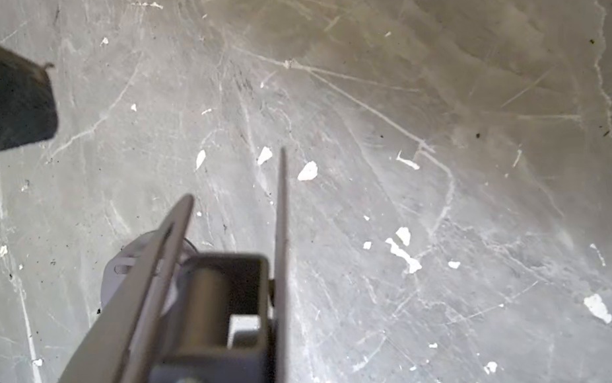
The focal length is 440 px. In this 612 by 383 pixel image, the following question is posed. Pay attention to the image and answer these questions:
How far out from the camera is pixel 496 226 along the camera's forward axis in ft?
0.837

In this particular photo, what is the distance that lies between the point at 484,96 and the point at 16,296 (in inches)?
13.21

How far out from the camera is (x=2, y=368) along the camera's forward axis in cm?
29.9

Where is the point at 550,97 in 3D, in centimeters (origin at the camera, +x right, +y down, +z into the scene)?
(12.7, -4.4, 25.9)

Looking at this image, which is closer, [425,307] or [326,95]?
[425,307]

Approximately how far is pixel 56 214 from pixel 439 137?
0.260 metres

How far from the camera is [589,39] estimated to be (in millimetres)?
260

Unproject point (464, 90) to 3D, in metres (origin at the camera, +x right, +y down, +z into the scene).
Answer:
(0.086, -0.050, 0.267)

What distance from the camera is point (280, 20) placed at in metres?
0.292

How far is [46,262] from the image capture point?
30.2 cm

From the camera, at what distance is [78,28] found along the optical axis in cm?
31.9

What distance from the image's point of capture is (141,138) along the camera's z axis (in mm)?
300

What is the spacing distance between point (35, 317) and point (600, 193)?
36.0 centimetres

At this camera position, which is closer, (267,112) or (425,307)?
(425,307)

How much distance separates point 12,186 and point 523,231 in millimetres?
341

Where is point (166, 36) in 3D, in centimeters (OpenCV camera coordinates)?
(-9.4, -9.5, 30.5)

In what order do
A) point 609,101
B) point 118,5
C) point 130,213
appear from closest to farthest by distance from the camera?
point 609,101 → point 130,213 → point 118,5

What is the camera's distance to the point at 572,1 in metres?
0.264

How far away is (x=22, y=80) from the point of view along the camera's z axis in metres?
0.103

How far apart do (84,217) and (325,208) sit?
0.558 feet

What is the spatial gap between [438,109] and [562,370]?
0.146 meters

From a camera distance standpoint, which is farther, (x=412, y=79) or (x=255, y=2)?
(x=255, y=2)

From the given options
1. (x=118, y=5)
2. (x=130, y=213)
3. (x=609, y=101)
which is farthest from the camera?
(x=118, y=5)
